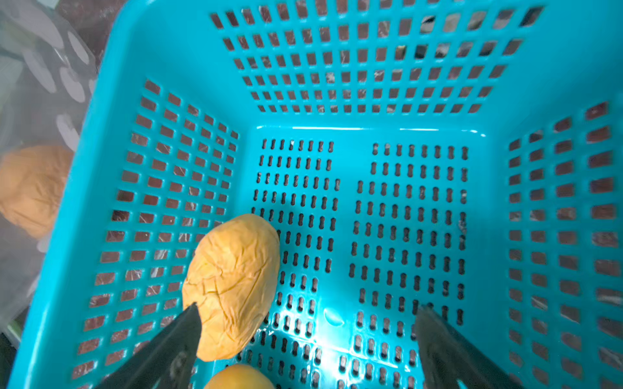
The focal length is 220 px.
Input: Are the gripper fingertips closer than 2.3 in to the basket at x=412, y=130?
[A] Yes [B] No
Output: B
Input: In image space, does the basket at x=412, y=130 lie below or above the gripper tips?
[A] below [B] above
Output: B
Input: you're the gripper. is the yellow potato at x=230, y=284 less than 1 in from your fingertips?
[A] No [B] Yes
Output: A
